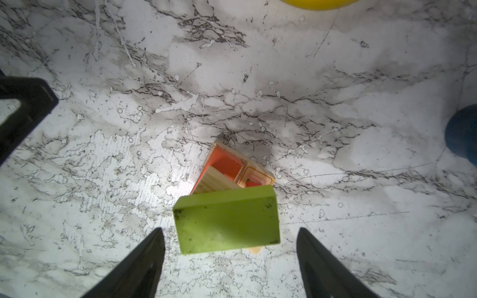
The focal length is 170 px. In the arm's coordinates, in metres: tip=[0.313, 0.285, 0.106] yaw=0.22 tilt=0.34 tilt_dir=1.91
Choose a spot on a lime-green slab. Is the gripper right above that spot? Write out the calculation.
Lime-green slab: at (226, 219)
Going straight down, the gripper lands at: (230, 233)
Error right in the picture: about -0.002 m
Error up in the picture: about 0.009 m
Picture right, in the arm's axes = (cos(yaw), sin(yaw)) = (cos(0.22), sin(0.22)) = (0.976, 0.218)
Picture up, in the arm's axes = (-sin(yaw), cos(yaw)) = (-0.218, 0.976)
Move = error right * picture right + error up * picture up = -0.002 * (0.976, 0.218) + 0.009 * (-0.218, 0.976) = (-0.004, 0.008) m
New position = tip + move = (0.313, 0.285) + (-0.004, 0.008) = (0.309, 0.293) m
Length of the move = sqrt((-0.004)^2 + 0.008^2) = 0.009 m
Lined up (within 0.02 m)? 0.009 < 0.02, so yes
